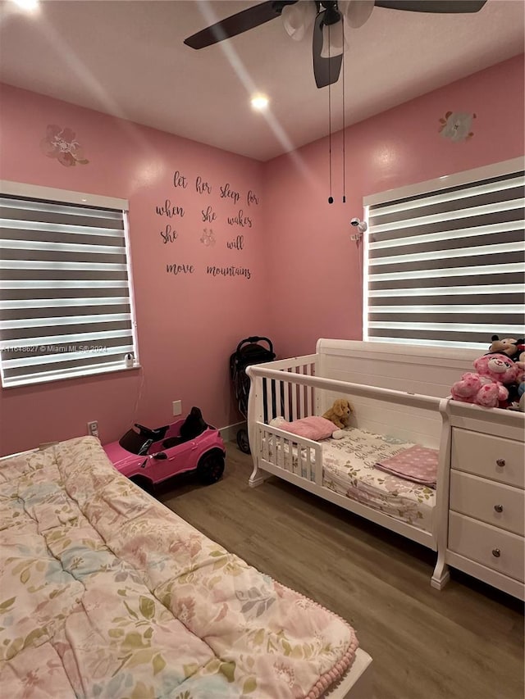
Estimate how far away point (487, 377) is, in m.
1.671
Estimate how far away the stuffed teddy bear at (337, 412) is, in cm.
284.2
